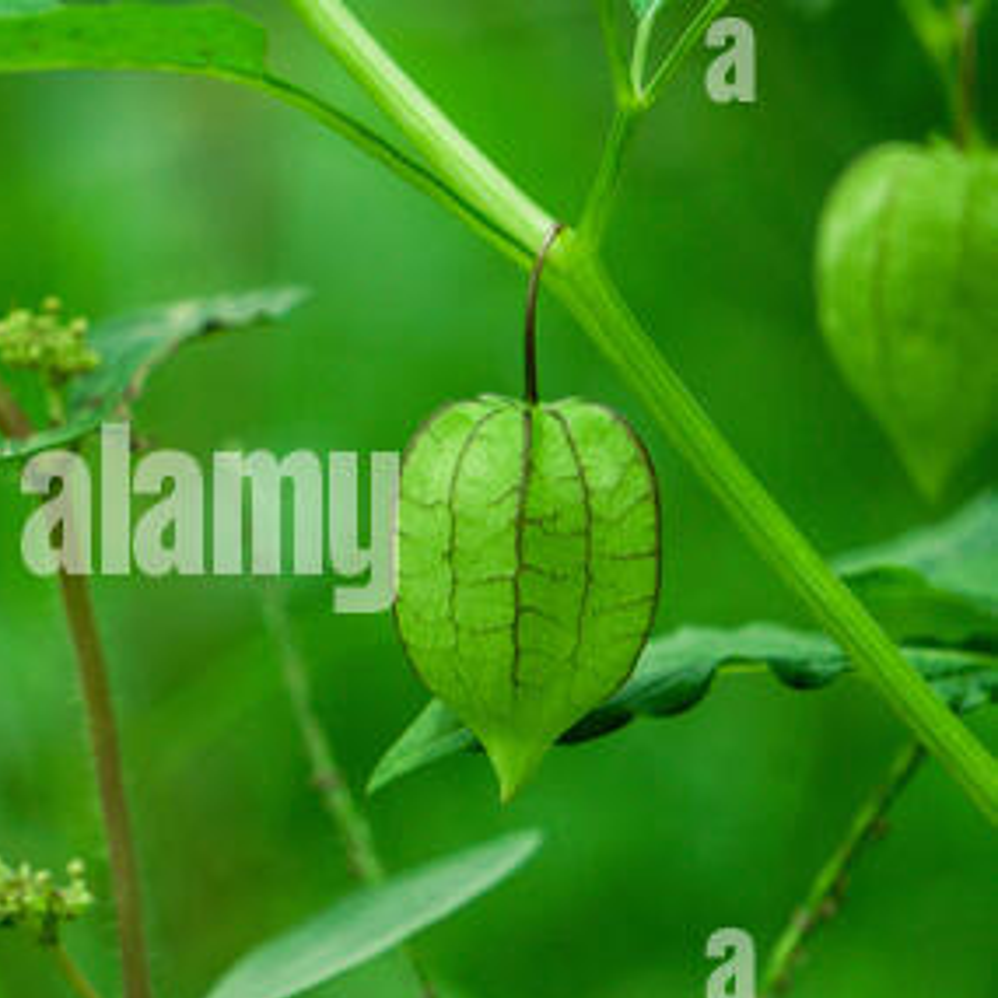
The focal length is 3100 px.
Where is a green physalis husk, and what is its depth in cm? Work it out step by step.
Position in the image: (527, 569)
Opposite edges: (506, 800), (534, 407)
Apparent span = √((534 − 506)² + (800 − 407)²) = 394 px
True span ≈ 3.1 cm
Depth = focal length × true span ÷ apparent span = 3100 × 3.1 ÷ 394 = 24.4 cm
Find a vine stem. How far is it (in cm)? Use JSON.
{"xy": [68, 583], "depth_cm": 26.5}
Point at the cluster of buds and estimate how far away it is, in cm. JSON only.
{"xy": [29, 898], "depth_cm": 25.4}
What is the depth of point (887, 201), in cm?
31.6
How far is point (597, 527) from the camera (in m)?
0.241
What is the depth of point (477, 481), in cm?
24.3
